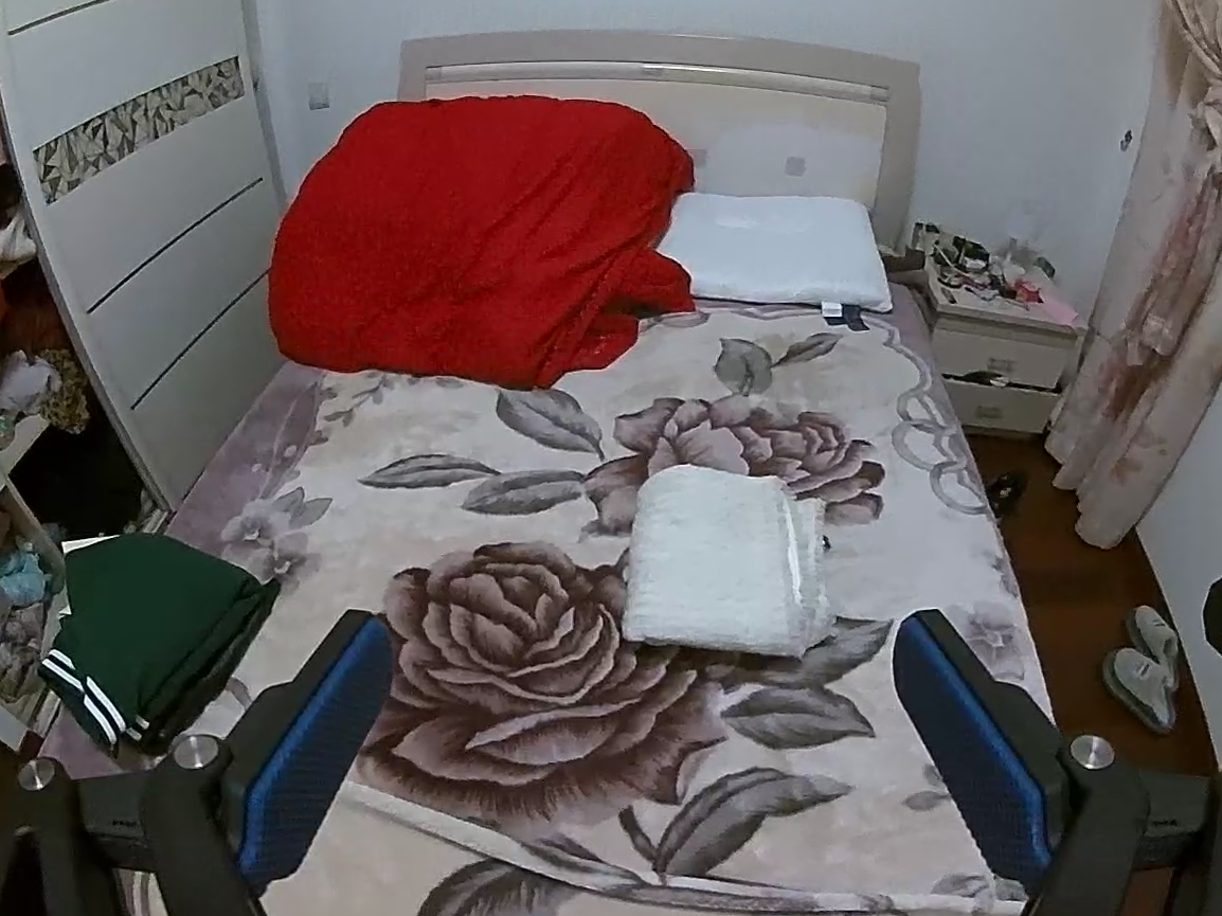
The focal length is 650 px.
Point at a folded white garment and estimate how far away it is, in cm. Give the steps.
Location: (725, 575)
Opposite edges: (629, 549), (821, 569)
Size in the image = sqrt((821 - 629)**2 + (569 - 549)**2) = 193 px
Actual size ~ 24.8 cm
Depth = focal length * actual size / size in the image = 650 * 24.8 / 193 = 83.5 cm
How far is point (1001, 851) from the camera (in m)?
0.070
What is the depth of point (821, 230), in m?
1.514
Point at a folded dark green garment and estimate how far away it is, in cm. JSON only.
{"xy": [154, 644], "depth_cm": 63.0}
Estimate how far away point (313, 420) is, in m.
1.120
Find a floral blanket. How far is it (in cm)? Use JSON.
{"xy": [529, 824], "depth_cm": 60.5}
